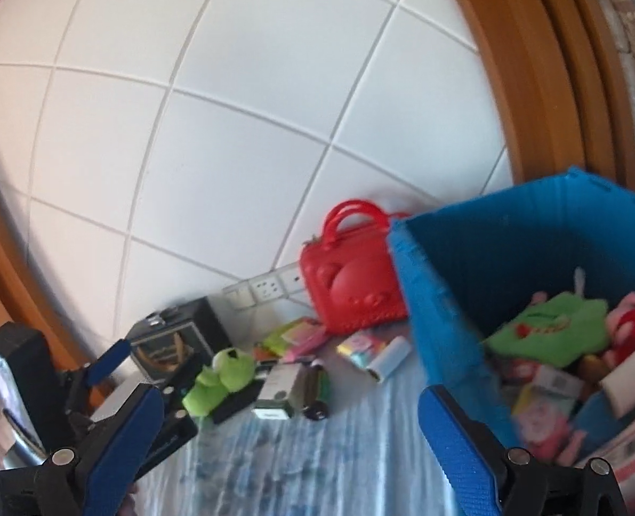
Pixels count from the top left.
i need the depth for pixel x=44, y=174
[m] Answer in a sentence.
Seen from the camera, pixel x=44, y=174 lies at a depth of 0.707 metres.
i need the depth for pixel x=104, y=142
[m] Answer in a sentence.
Seen from the camera, pixel x=104, y=142 lies at a depth of 0.698 metres.
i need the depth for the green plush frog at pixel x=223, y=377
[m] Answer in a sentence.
Seen from the camera, the green plush frog at pixel x=223, y=377 lies at a depth of 0.667 metres.
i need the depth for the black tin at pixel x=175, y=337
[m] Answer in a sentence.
Seen from the camera, the black tin at pixel x=175, y=337 lies at a depth of 0.779 metres.
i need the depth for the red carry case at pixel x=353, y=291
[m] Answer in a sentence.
Seen from the camera, the red carry case at pixel x=353, y=291 lies at a depth of 0.699 metres.
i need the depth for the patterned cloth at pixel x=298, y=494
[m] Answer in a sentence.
Seen from the camera, the patterned cloth at pixel x=298, y=494 lies at a depth of 0.432 metres.
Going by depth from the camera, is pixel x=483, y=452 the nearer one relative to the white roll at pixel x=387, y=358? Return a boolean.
True
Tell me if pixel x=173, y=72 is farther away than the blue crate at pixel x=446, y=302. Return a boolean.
True
